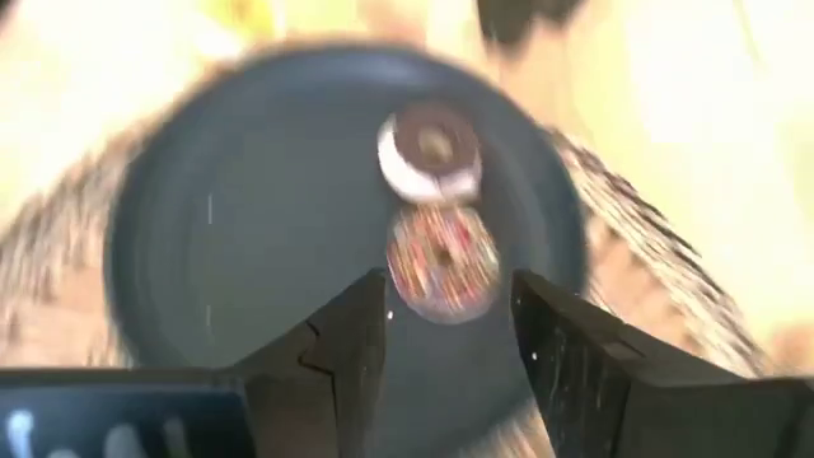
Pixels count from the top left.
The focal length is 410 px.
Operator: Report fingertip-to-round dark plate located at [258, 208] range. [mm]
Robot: 114 mm
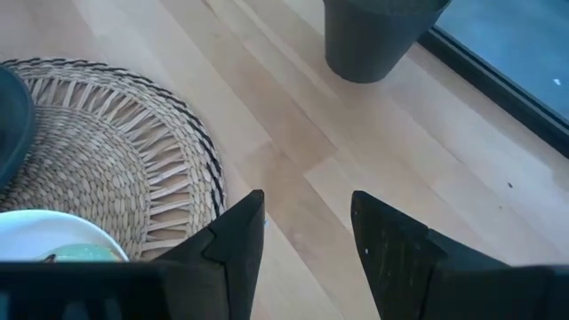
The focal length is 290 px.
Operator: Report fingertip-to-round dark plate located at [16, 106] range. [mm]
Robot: 311 mm
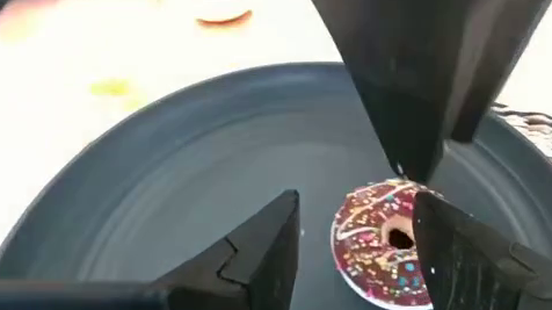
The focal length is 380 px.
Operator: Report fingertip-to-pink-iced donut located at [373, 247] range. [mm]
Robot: 20 mm
